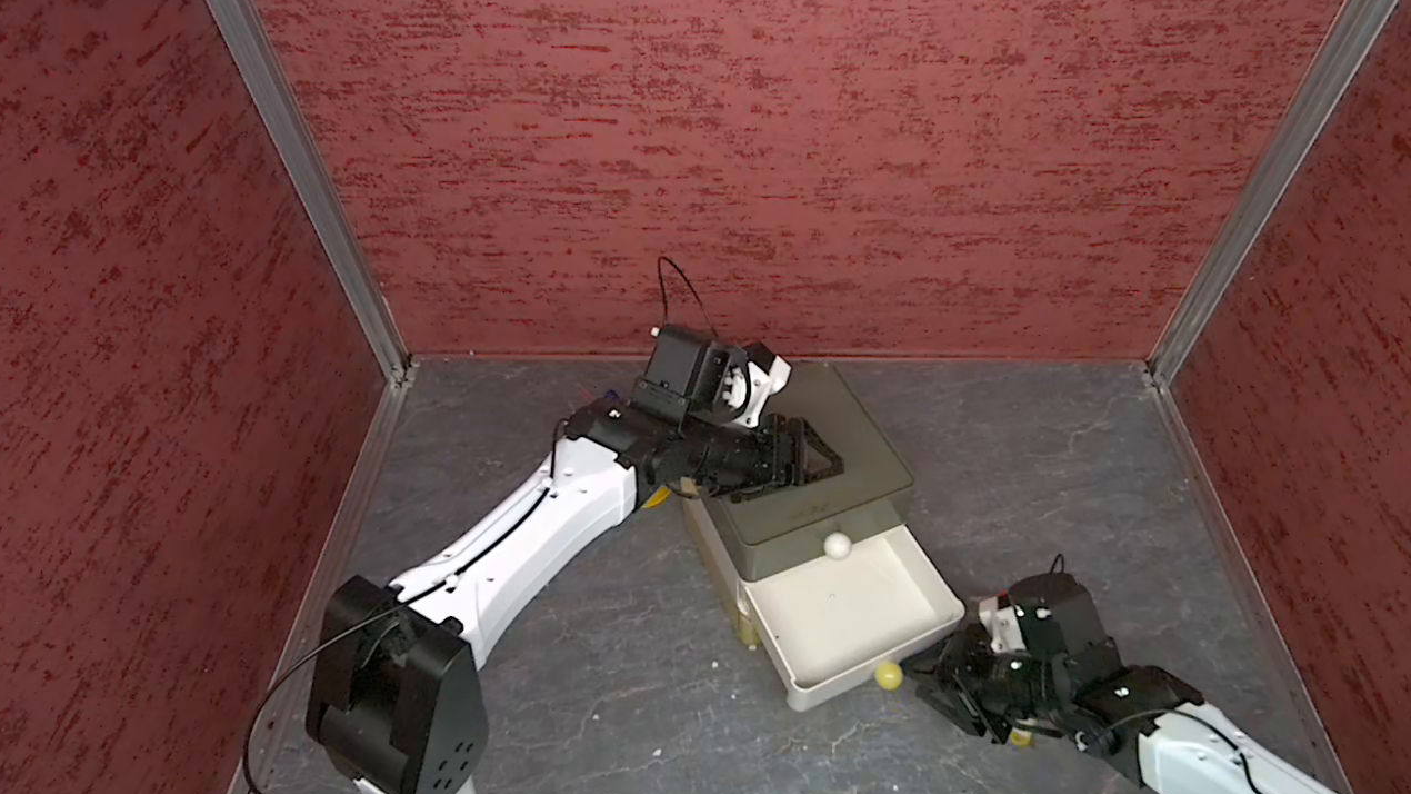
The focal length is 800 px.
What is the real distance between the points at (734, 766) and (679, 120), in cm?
73.9
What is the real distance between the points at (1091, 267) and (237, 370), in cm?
109.4
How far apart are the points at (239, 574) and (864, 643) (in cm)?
69.5
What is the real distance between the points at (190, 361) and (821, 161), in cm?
73.4
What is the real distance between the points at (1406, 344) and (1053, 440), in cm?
41.5
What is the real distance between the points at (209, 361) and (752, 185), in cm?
64.6
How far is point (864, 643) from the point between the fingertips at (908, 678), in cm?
5.8
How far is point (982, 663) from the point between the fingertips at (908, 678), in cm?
10.9
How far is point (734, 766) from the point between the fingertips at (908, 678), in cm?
20.7
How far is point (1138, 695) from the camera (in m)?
0.62
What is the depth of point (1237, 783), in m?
0.53
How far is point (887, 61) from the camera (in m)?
0.91
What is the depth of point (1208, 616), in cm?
97.2
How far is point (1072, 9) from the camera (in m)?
0.86
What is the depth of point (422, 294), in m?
1.17
